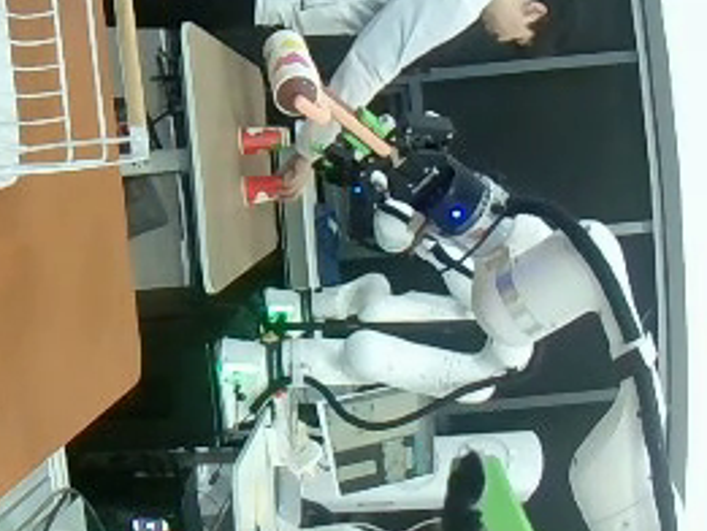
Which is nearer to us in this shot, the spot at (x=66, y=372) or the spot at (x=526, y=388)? the spot at (x=66, y=372)
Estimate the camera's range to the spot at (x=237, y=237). 2.20m
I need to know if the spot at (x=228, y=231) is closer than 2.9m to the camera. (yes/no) yes
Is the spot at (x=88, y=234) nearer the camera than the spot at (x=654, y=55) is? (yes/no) yes
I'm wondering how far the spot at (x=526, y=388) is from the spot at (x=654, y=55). 1.28m
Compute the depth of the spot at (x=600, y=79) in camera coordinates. 3.51m
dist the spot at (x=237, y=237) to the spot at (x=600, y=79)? 1.86m
